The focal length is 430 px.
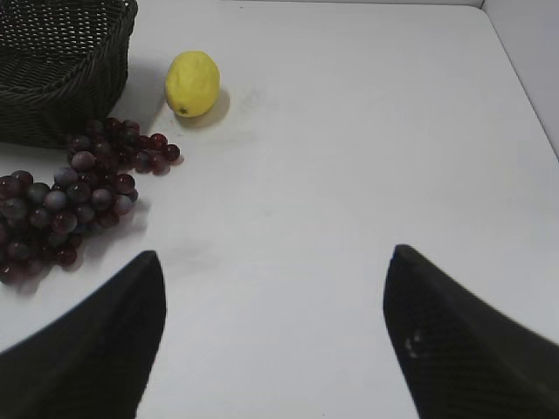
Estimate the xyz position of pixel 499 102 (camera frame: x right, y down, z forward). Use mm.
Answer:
(246, -103, 488)

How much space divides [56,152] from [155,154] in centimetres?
11.8

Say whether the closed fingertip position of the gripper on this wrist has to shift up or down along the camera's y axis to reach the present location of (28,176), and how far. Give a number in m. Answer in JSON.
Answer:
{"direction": "up", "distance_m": 0.040}

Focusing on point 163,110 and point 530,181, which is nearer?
point 530,181

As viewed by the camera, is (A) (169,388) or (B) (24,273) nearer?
(A) (169,388)

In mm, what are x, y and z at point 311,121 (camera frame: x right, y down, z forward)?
(33, -80, 478)

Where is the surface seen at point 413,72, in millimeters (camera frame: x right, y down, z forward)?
(162, -149, 527)

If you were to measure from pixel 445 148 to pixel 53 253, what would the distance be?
383 mm

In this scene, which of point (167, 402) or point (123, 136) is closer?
point (167, 402)

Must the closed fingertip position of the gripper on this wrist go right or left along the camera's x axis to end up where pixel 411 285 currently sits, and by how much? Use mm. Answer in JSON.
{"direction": "right", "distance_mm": 33}

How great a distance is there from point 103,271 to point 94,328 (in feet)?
1.045

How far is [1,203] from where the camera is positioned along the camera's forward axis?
1.102 ft

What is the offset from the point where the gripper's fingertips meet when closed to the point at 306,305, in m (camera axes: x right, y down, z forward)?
(0.021, 0.066, 0.227)

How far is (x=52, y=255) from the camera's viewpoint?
36.4cm

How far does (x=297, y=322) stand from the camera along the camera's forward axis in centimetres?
34.1

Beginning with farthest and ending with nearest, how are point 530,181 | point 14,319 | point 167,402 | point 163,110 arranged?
point 163,110
point 530,181
point 14,319
point 167,402

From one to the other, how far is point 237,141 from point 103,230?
16.1 centimetres

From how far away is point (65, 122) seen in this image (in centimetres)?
41.0

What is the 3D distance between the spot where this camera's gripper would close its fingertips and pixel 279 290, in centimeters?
24.2

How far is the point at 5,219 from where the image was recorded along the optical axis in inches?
13.47

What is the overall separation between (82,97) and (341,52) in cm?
31.9

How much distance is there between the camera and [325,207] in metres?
0.405

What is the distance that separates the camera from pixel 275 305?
349 mm

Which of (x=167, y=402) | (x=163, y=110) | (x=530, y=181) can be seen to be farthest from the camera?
(x=163, y=110)

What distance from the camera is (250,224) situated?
39.6cm

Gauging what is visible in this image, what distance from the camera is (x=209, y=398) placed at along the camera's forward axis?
0.310 metres

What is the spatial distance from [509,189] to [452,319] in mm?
373
